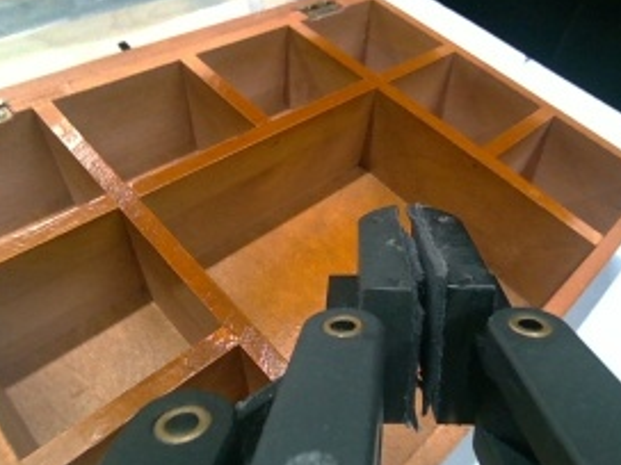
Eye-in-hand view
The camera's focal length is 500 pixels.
Prompt: How far off is the surface at 85,322 from whoever took this picture?
1. 38.7 cm
2. 19.3 cm
3. 77.7 cm
Response: 2. 19.3 cm

Prompt: How far is the surface at 400,436 from me, looking through this camera?
1. 27.4 cm
2. 17.9 cm
Response: 2. 17.9 cm

Prompt: Between the surface at 425,263 and the surface at 231,201, which is at greater depth?
1. the surface at 231,201
2. the surface at 425,263
Response: 1. the surface at 231,201

Prompt: Quick one: depth of the surface at 578,23?
1. 33.3 cm
2. 147.4 cm
3. 54.7 cm
4. 89.8 cm
Response: 4. 89.8 cm

Prompt: Along the viewing direction, how far away is the surface at 181,308?
1. 67.8 cm
2. 43.1 cm
3. 17.4 cm
4. 27.4 cm
Response: 3. 17.4 cm

Prompt: Checking: how far is the surface at 437,363 from my camera right now?
1. 8.2 cm
2. 5.3 cm
Response: 1. 8.2 cm

Prompt: Estimate, in the real 3D scene, the distance from the surface at 231,201 to the surface at 181,308.
1. 10.5 cm
2. 5.3 cm
Response: 2. 5.3 cm

